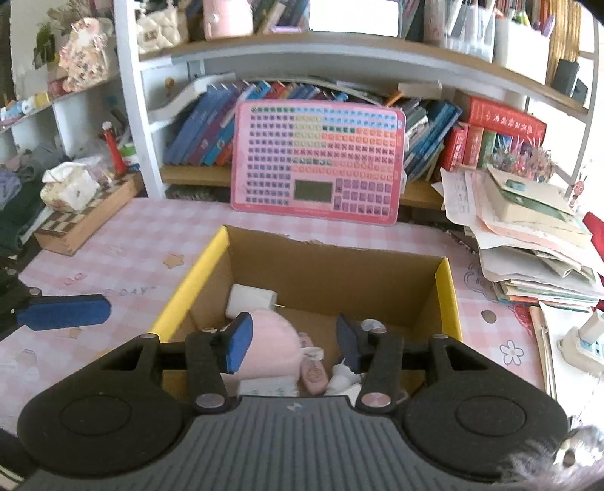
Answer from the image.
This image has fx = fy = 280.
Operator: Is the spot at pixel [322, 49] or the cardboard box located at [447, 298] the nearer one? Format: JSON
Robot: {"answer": "cardboard box located at [447, 298]"}
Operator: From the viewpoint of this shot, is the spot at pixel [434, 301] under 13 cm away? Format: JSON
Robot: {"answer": false}
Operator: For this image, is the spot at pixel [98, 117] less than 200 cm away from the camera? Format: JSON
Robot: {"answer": true}
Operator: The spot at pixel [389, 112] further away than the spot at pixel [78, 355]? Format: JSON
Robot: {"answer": true}
